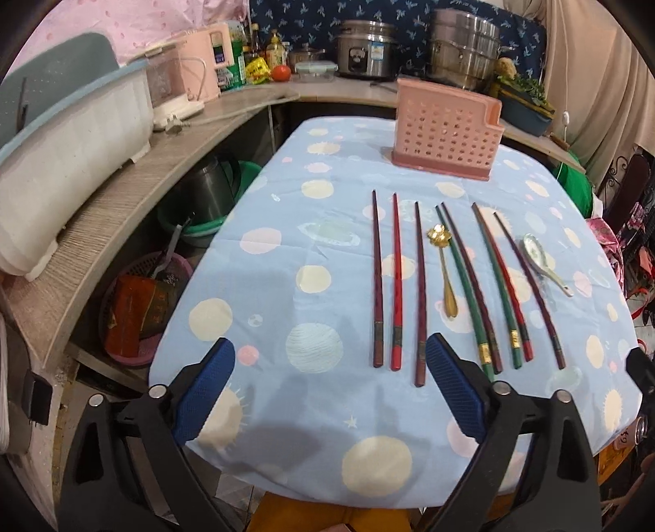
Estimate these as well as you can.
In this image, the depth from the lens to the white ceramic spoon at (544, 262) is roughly 24.8 cm.
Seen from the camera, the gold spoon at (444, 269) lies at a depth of 25.2 cm.
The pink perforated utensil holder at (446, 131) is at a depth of 32.1 cm.
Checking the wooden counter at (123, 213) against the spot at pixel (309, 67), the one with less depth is the wooden counter at (123, 213).
